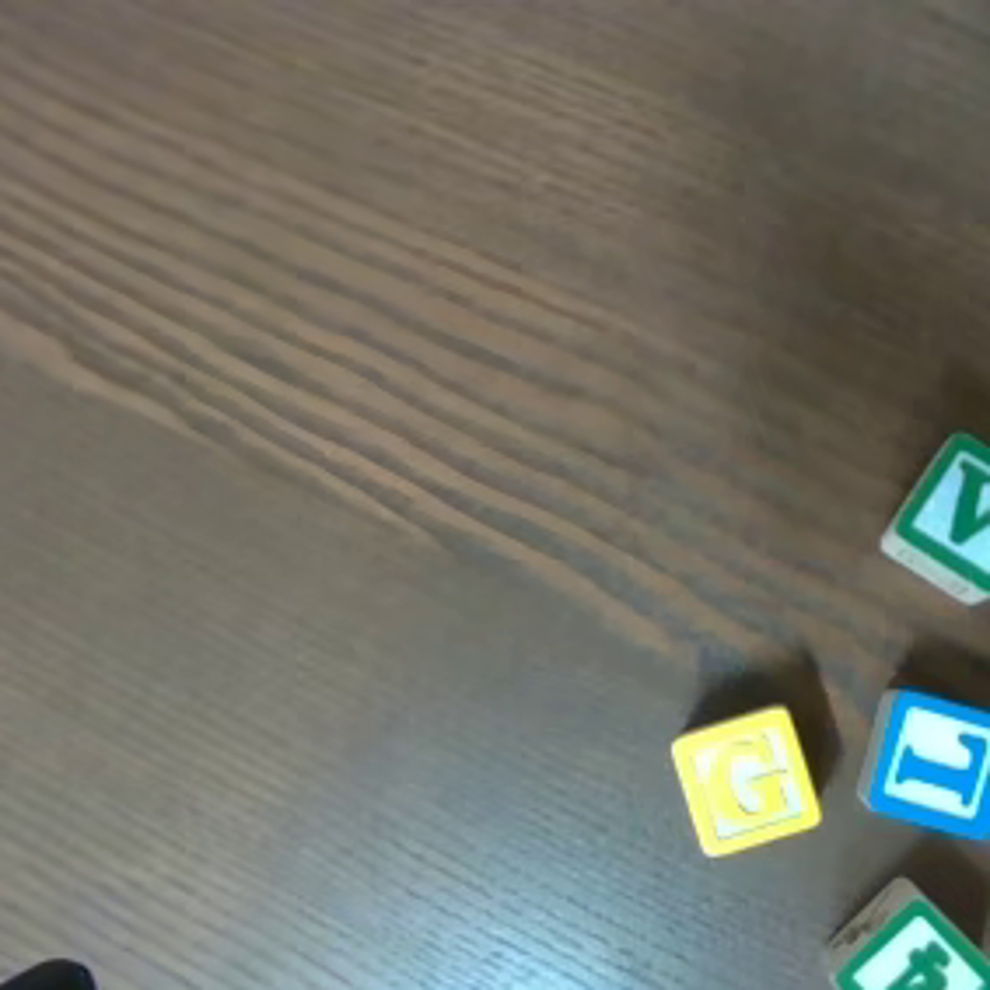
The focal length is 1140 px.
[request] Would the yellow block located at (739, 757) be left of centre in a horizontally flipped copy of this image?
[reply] yes
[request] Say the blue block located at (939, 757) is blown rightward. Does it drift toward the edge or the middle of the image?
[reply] the edge
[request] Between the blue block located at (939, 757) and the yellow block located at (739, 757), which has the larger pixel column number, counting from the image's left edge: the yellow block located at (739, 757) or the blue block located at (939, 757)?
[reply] the blue block
